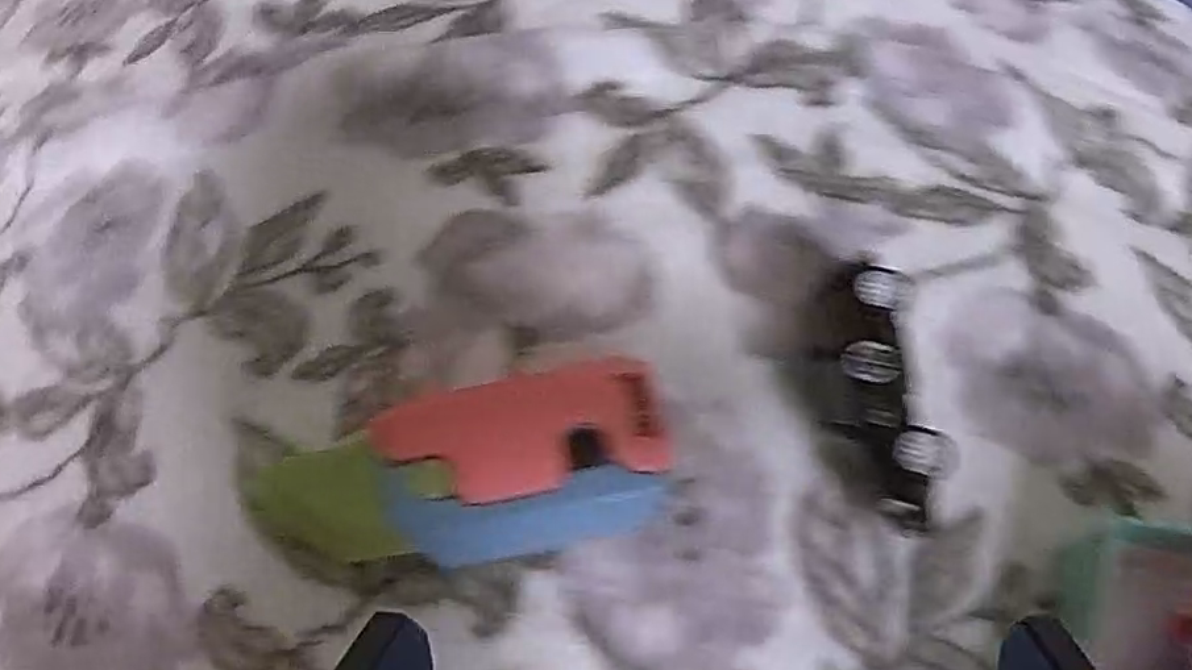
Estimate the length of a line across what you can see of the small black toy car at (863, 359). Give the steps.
True size ~ 6.8 cm
Endpoints: (839, 267), (907, 530)
Size in pixels = sqrt((907 - 839)**2 + (530 - 267)**2) = 272 px
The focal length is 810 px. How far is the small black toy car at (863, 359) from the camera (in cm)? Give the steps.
Depth = focal length * true size / size in pixels = 810 * 6.8 / 272 = 20.2 cm
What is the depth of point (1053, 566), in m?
0.212
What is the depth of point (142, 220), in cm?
21.5
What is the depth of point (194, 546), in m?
0.184
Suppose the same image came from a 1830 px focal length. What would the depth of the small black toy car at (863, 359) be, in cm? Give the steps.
Depth = focal length * true size / size in pixels = 1830 * 6.8 / 272 = 45.8 cm
